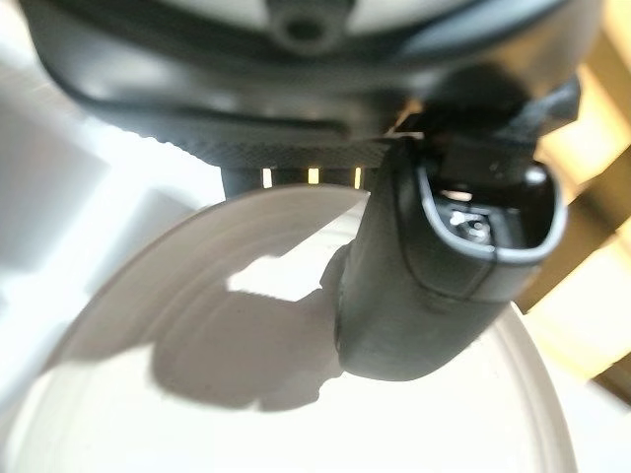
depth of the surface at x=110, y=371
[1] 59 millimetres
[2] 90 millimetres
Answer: 2
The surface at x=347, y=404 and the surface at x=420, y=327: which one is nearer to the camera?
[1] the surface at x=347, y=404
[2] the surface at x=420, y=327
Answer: 2
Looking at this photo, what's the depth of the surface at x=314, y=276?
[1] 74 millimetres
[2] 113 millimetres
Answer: 2
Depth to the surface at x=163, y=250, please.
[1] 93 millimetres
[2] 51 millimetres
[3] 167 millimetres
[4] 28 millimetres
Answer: 1
